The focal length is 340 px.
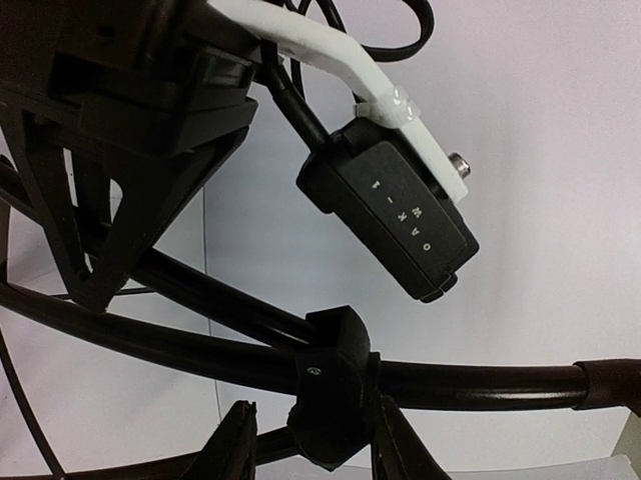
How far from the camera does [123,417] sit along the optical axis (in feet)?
1.148

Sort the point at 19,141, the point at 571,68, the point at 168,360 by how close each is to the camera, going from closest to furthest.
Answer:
the point at 19,141 < the point at 168,360 < the point at 571,68

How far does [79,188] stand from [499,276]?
21.87 inches

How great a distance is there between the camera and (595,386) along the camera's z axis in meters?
0.099

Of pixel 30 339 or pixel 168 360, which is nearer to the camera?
pixel 168 360

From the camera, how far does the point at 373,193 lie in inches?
2.99

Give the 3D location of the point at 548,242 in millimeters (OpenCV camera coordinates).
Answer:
(382, 3, 472)

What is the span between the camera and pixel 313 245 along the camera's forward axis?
0.551 m

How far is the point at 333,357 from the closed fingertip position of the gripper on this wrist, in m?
0.020

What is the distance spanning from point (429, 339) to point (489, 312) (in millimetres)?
111

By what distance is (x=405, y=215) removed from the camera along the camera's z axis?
3.04 inches

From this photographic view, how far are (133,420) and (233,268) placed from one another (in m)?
0.304

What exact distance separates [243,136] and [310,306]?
0.485m

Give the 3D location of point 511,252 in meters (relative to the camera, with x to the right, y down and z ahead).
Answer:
(0.316, 0.019, 0.488)

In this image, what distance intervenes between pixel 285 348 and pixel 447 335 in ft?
1.632

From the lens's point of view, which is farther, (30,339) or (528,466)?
(528,466)

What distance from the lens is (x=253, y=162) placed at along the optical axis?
0.545 m

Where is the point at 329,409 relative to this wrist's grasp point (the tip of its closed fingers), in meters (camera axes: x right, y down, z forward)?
(0.006, 0.006, 0.016)

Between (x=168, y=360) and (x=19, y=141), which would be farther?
(x=168, y=360)

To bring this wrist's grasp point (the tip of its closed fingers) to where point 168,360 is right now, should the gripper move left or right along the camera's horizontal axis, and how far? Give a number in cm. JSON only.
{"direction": "left", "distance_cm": 6.2}

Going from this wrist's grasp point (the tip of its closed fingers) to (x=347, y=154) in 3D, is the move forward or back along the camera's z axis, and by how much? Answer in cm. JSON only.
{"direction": "back", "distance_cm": 1.9}

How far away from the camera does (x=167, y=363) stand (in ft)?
0.445

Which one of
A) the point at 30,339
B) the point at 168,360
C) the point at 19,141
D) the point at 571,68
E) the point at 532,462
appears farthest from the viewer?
the point at 532,462

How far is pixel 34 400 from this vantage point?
223 millimetres

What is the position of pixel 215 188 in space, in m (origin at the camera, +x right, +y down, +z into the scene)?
(-0.166, -0.089, 0.565)

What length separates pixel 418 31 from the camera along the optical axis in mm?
461

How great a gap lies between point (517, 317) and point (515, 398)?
481 mm
